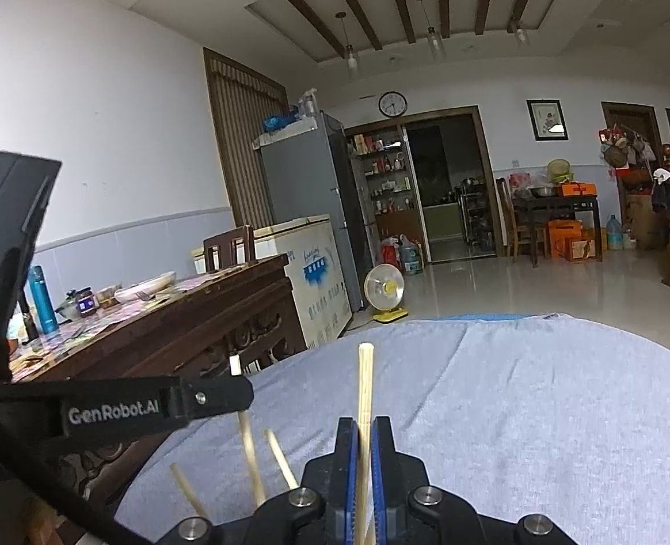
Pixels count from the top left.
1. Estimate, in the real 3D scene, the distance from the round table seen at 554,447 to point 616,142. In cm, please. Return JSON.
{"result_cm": 501}
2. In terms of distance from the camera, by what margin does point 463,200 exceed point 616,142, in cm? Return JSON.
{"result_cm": 149}
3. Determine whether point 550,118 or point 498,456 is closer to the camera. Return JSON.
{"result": "point 498,456"}
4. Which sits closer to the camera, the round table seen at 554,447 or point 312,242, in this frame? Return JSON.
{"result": "round table seen at 554,447"}
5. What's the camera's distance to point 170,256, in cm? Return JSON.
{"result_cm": 188}
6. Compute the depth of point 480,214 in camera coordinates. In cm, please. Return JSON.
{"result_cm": 476}
